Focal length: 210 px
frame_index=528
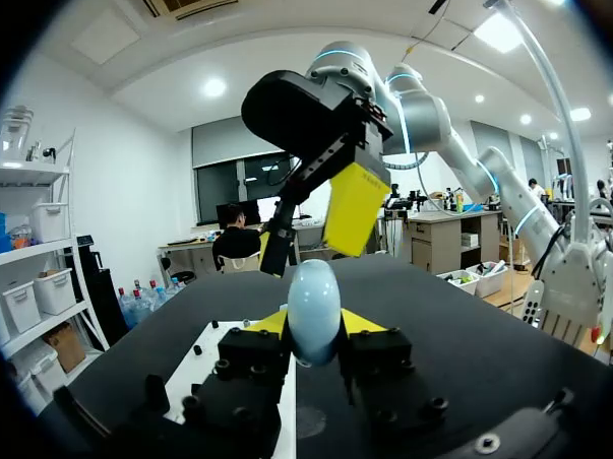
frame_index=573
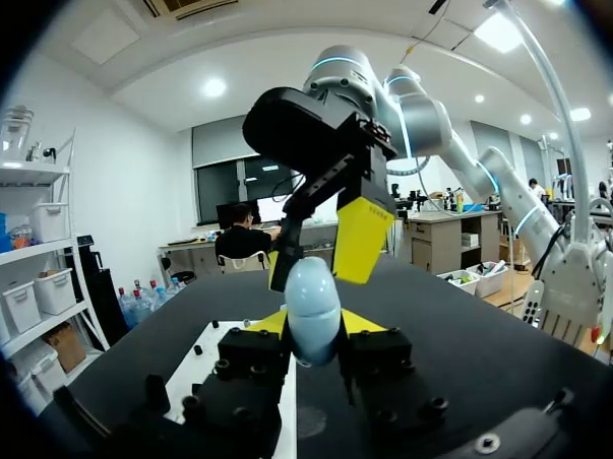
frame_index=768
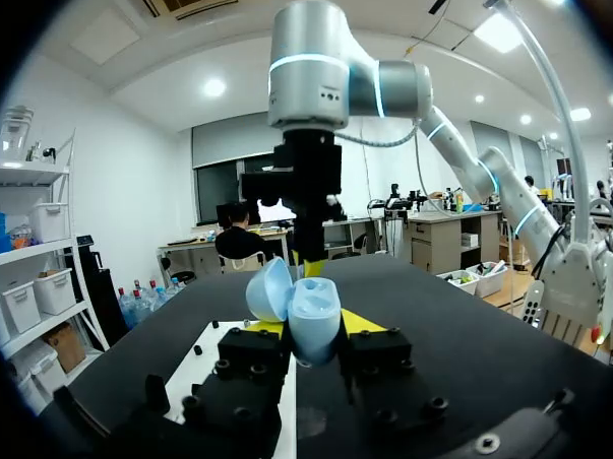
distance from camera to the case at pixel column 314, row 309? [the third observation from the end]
Roughly 0.09 m.
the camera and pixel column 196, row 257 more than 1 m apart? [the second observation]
Yes.
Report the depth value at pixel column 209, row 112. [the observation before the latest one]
Roughly 2.46 m.
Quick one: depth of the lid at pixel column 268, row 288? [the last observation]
Roughly 0.10 m.
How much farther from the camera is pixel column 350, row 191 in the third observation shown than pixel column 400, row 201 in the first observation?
0.94 m.
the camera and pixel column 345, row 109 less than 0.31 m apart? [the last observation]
Yes.
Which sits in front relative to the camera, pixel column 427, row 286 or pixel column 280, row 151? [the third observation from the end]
Pixel column 427, row 286.
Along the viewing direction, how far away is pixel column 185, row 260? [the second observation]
Roughly 2.78 m.
